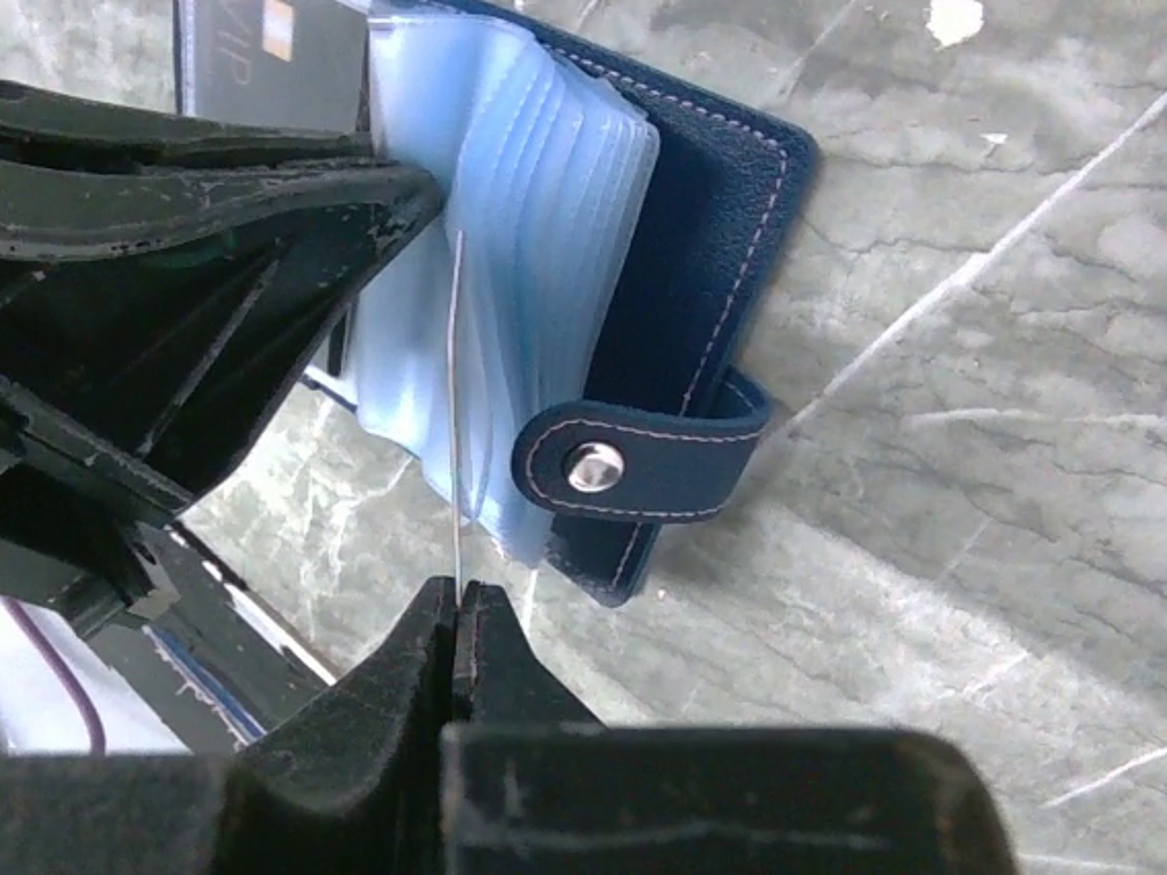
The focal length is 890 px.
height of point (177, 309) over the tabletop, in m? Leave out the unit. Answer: 0.066
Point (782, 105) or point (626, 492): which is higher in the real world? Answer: point (626, 492)
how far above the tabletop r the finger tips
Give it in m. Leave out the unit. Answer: 0.053
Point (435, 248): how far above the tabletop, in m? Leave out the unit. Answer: 0.015
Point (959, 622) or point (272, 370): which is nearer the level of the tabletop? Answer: point (959, 622)
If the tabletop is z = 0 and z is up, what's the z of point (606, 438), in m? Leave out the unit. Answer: 0.036
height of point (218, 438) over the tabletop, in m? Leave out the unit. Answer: 0.058
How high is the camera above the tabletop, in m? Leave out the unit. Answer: 0.144
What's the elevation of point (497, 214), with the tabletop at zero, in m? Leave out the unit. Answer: 0.018
